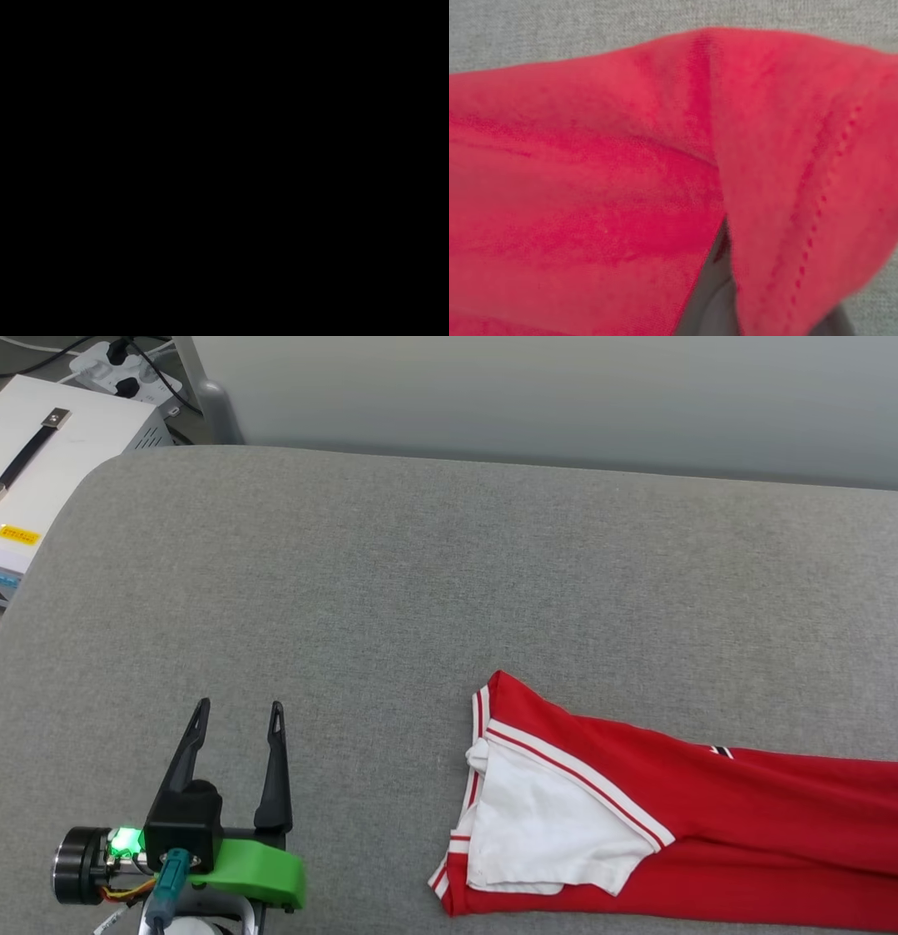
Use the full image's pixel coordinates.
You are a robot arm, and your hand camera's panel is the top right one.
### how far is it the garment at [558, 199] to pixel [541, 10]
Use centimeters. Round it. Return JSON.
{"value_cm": 8}

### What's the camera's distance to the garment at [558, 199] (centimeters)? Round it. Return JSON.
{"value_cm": 16}

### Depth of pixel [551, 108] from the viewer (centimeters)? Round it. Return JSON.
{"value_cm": 15}

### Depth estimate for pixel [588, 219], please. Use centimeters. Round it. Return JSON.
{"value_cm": 15}

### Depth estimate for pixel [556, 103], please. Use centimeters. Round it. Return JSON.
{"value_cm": 15}

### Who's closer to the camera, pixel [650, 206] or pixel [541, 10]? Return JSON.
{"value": "pixel [650, 206]"}

